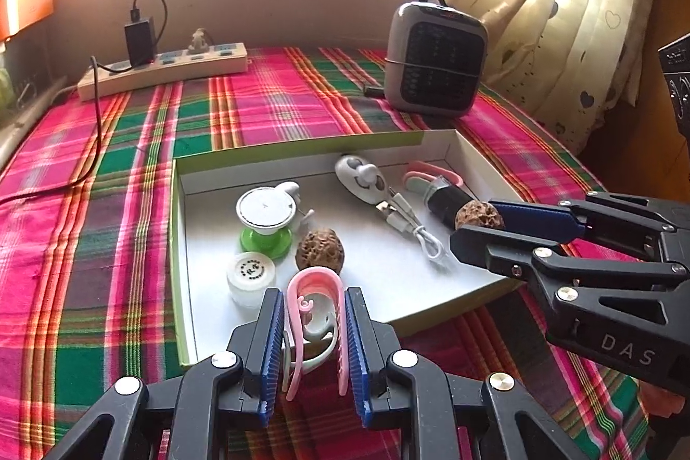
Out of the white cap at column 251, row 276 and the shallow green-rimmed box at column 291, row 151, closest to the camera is the white cap.
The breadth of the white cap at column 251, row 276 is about 26mm.
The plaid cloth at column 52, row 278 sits 167mm from the camera.
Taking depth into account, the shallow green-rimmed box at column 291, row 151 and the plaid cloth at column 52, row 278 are 199mm apart.
